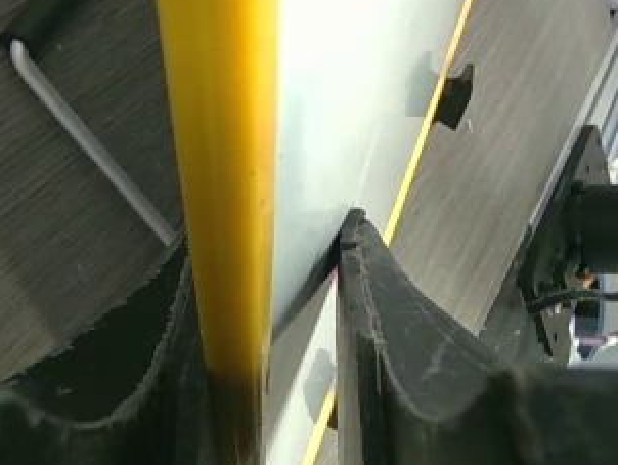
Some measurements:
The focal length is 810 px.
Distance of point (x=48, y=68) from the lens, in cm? 21 centimeters
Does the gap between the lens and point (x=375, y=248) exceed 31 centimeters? nope
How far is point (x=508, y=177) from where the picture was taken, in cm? 49 centimeters
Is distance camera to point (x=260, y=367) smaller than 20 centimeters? yep
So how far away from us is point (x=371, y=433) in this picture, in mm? 88 millimeters
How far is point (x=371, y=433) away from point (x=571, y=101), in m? 0.57 meters
